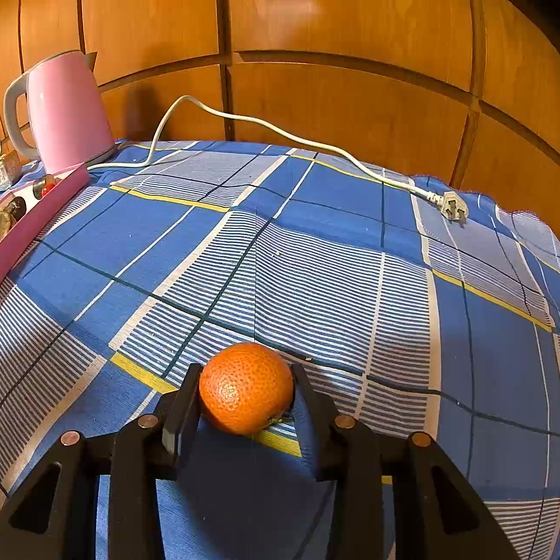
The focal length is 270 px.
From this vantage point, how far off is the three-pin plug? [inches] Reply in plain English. Depth: 8.5 inches.
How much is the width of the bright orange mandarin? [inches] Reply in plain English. Something like 1.4 inches.
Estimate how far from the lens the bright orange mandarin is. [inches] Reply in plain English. The camera is 3.5 inches from the bright orange mandarin.
